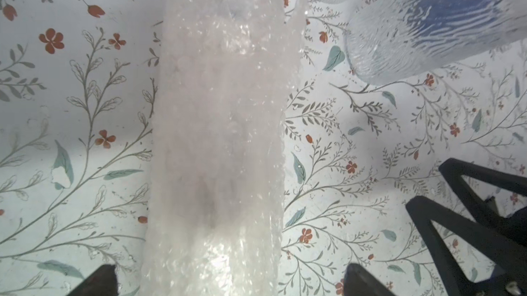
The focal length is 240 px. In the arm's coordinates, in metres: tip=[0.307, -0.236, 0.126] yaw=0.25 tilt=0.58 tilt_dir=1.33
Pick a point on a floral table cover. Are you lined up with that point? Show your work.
Floral table cover: at (38, 58)
Spot straight below the gripper: (198, 209)
Error right in the picture: about -0.119 m
Error up in the picture: about 0.112 m
Picture right, in the arm's axes = (cos(yaw), sin(yaw)) = (cos(0.25), sin(0.25)) = (0.969, 0.247)
Picture up, in the arm's axes = (-sin(yaw), cos(yaw)) = (-0.247, 0.969)
Move = error right * picture right + error up * picture up = -0.119 * (0.969, 0.247) + 0.112 * (-0.247, 0.969) = (-0.143, 0.079) m
Target = tip + move = (0.307, -0.236) + (-0.143, 0.079) = (0.164, -0.157) m
Length of the move = sqrt((-0.143)^2 + 0.079^2) = 0.163 m
Lined up (within 0.02 m)? 0.163 >= 0.02, so no
